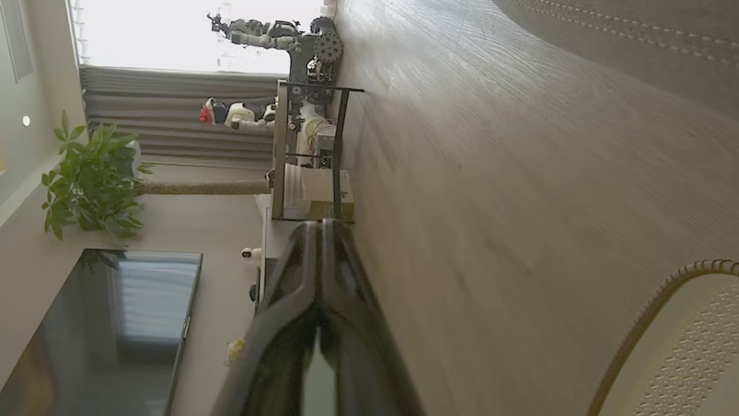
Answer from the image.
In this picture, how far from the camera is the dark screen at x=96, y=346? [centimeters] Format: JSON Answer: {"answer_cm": 232.0}
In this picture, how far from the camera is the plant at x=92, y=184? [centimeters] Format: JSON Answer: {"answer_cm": 314.3}
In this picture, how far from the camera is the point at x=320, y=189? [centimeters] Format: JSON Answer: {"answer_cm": 267.4}
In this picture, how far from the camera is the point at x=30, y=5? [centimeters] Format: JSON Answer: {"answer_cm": 336.7}
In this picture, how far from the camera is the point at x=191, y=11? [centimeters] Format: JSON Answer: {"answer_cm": 371.1}
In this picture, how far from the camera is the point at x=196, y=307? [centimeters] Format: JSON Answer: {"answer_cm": 263.4}
